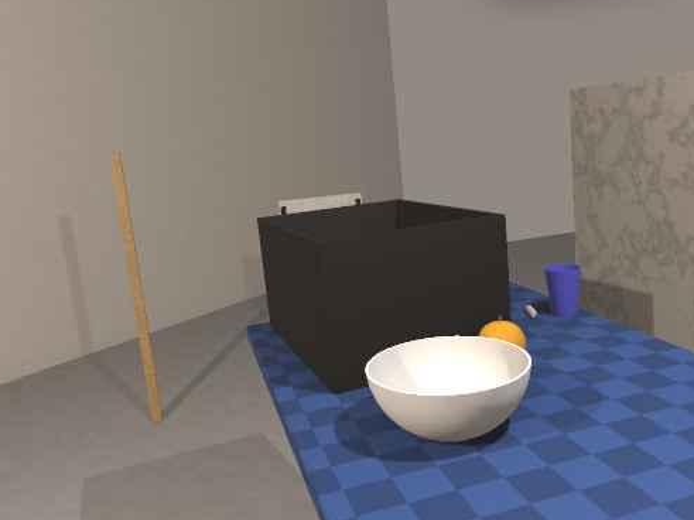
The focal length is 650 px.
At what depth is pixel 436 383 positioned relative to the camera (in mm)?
858

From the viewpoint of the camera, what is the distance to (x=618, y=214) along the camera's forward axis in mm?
1338

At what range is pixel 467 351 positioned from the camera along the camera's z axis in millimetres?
862

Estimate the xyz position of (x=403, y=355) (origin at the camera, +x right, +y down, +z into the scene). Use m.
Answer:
(0.075, 0.126, 0.859)

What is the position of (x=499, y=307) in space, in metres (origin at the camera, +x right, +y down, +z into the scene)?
(0.237, 0.074, 0.998)

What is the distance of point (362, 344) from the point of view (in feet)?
3.05

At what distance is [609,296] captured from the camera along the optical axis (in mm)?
1407

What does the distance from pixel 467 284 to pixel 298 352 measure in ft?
1.02

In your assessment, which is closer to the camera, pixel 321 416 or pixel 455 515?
pixel 455 515

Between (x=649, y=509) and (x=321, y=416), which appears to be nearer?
(x=649, y=509)

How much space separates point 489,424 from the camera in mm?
712

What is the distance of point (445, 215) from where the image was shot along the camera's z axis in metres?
1.14

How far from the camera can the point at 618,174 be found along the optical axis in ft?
4.33

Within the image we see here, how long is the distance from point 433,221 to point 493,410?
0.55m

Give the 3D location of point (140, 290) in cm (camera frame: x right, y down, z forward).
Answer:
(-85.7, 12.6, 275.4)

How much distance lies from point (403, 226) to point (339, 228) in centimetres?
13.2

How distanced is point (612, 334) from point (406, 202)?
18.43 inches

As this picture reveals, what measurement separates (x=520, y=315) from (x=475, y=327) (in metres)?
0.25

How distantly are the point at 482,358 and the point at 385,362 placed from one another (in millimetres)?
130

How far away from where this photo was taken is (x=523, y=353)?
782 millimetres
